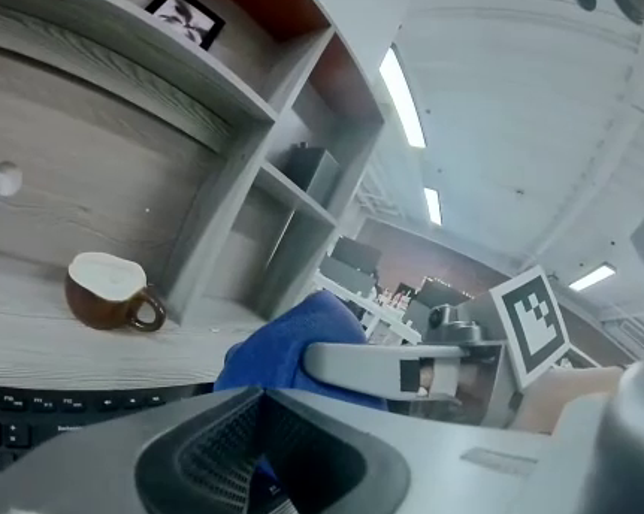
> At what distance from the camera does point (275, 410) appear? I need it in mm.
Point (275, 410) sits 88mm from the camera.
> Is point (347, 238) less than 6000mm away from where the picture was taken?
yes
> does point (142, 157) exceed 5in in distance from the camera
yes
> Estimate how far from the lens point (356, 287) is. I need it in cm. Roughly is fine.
The range from the camera to point (356, 287) is 273cm.
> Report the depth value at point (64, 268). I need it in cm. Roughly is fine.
The camera is separated from point (64, 268) by 20cm.
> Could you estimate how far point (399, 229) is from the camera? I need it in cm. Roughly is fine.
Point (399, 229) appears at a camera distance of 586cm.
